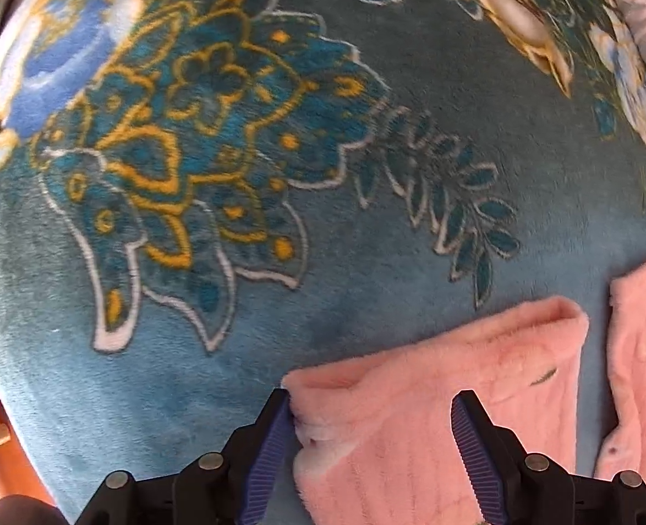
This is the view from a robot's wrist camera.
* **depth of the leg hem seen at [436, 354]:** 12.5 cm.
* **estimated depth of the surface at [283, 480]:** 12.5 cm.
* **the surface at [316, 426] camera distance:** 11.3 cm.
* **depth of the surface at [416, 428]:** 12.8 cm.
